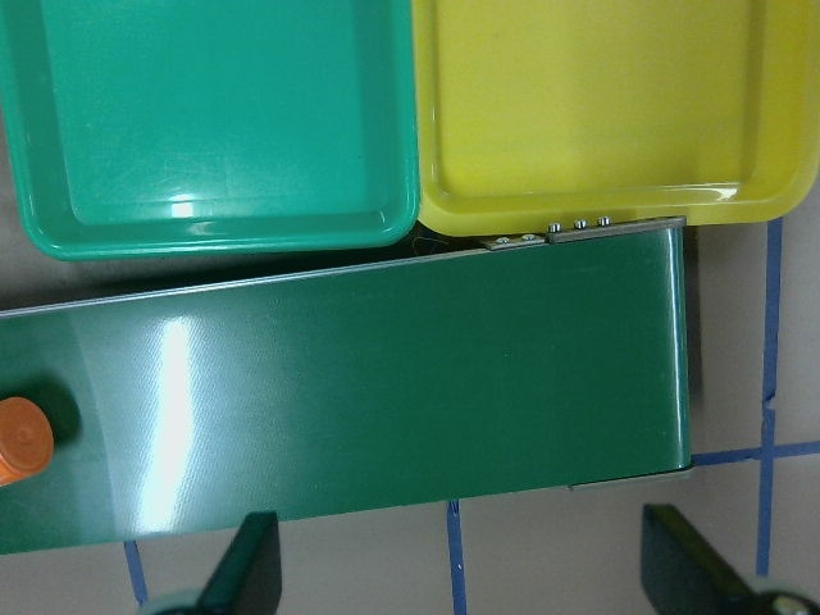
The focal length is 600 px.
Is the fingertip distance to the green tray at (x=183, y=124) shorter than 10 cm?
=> no
